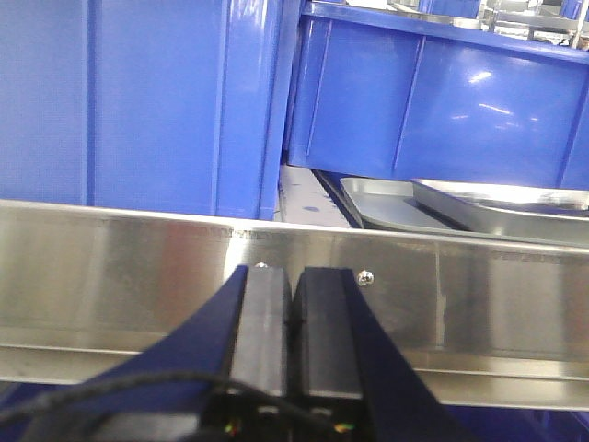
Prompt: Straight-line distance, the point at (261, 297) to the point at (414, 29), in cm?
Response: That's roughly 44.3 centimeters.

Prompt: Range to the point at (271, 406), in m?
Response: 0.074 meters, roughly.

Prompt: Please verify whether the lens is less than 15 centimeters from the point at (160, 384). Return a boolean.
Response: True

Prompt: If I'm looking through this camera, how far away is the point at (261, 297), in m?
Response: About 0.104 meters.

